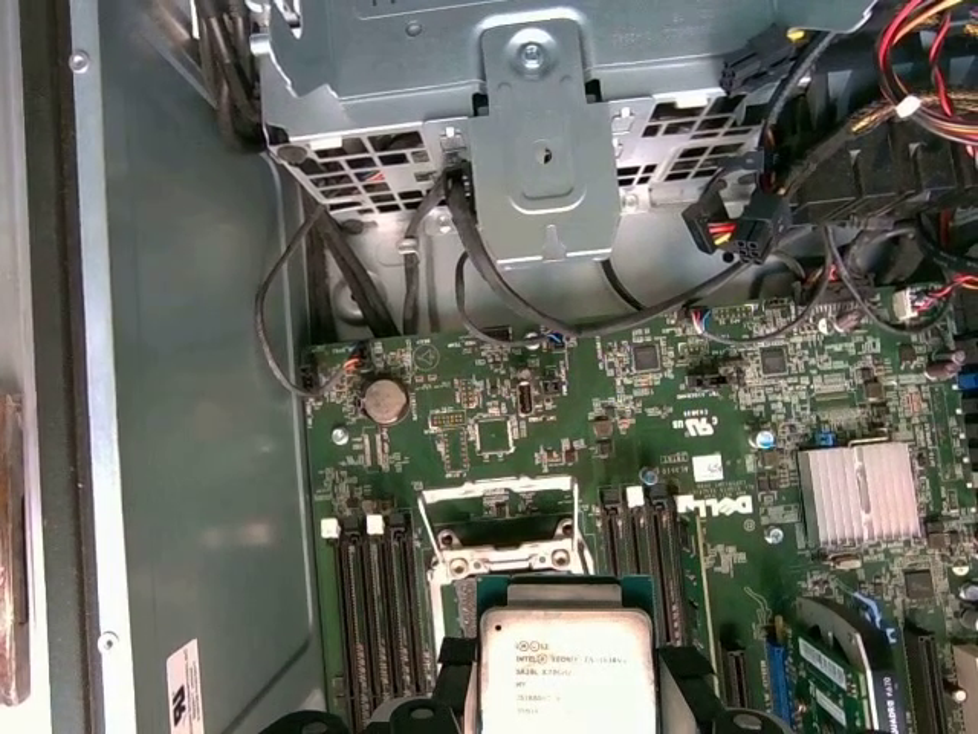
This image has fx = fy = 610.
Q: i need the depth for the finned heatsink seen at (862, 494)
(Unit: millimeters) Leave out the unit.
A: 263
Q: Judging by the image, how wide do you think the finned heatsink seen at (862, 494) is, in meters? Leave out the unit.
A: 0.048
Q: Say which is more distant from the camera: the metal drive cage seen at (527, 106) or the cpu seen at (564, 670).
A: metal drive cage
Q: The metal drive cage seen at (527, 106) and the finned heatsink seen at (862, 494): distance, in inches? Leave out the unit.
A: 8.5
